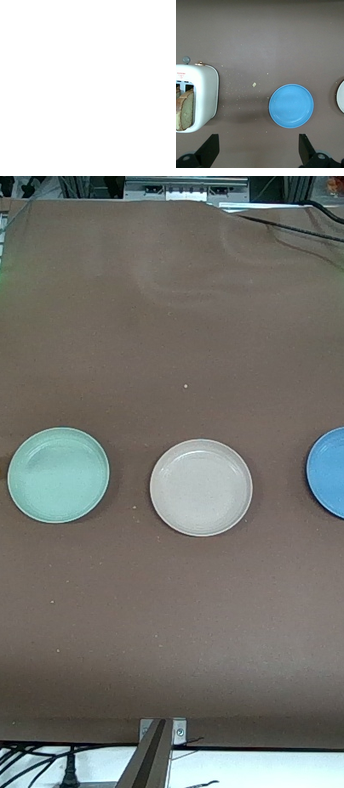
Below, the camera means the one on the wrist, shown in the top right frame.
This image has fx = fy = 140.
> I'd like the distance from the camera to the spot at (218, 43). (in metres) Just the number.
0.578
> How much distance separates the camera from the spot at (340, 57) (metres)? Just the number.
0.586
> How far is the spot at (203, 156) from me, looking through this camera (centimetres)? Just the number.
11.8
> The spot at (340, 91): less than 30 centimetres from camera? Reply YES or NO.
NO
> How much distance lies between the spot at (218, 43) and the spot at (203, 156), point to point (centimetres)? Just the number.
52.8
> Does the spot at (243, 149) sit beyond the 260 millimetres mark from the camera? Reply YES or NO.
YES
